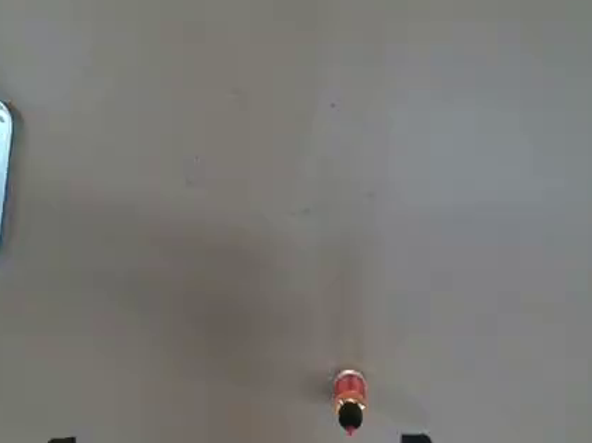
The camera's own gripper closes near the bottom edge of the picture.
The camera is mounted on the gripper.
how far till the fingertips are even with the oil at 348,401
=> About 36.6 centimeters
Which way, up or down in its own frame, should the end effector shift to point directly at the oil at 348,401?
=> Down
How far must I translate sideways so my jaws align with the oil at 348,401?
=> 7.9 centimeters to the right
